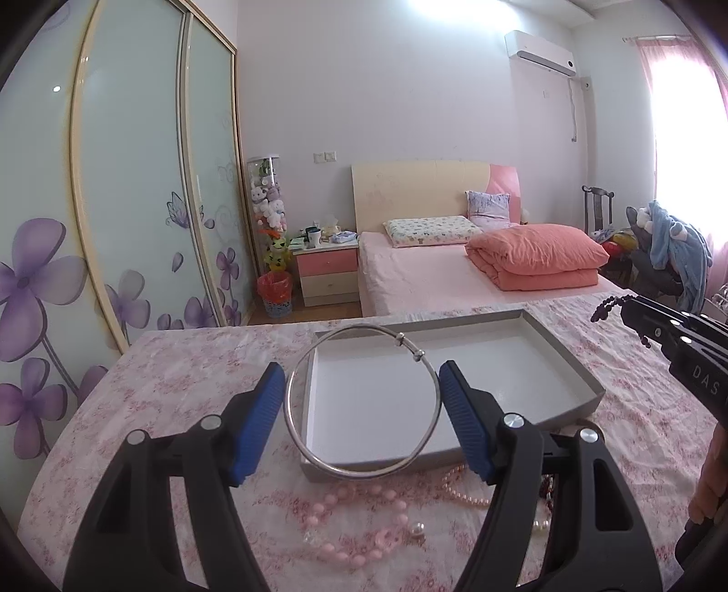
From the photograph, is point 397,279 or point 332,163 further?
point 332,163

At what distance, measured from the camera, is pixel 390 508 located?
18.4cm

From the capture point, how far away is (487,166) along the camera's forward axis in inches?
80.81

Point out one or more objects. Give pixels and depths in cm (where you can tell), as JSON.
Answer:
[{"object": "pearl strand", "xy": [469, 494]}, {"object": "pink bead bracelet", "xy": [364, 524]}, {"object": "pink bed", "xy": [432, 283], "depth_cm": 133.0}, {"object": "silver bangle", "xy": [362, 401]}, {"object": "floral tablecloth", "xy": [182, 378], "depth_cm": 34.3}]

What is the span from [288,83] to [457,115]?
4.653 feet

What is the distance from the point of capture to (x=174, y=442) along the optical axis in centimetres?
6.3

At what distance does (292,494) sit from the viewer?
0.652 feet

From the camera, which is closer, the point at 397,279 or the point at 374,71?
the point at 397,279

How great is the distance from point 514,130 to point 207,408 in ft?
9.309

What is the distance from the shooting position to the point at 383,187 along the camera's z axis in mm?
2081

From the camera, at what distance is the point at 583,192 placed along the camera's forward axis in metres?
2.212

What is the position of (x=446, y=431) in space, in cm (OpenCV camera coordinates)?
(8.5, 13.7, 25.3)

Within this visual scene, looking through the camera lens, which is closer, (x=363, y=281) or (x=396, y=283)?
(x=396, y=283)

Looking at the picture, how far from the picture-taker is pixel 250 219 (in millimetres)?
2161

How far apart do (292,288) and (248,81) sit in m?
1.825

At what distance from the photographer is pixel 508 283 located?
1.187 meters

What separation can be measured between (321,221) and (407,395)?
2.086m

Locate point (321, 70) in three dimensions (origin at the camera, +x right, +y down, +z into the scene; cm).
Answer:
(-33.3, -182.0, 168.1)
